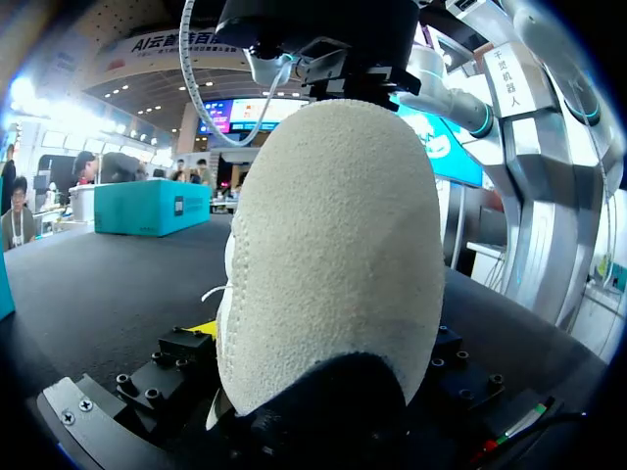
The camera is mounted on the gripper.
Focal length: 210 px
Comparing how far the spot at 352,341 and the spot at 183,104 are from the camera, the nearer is the spot at 352,341.
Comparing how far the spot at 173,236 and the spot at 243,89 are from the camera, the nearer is the spot at 173,236.
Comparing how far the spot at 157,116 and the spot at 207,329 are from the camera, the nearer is the spot at 207,329.
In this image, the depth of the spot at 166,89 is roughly three hundred eighty-six centimetres.
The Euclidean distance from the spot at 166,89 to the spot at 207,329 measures seven hundred forty-five centimetres.
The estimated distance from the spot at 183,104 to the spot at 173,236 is seven hundred eighteen centimetres.
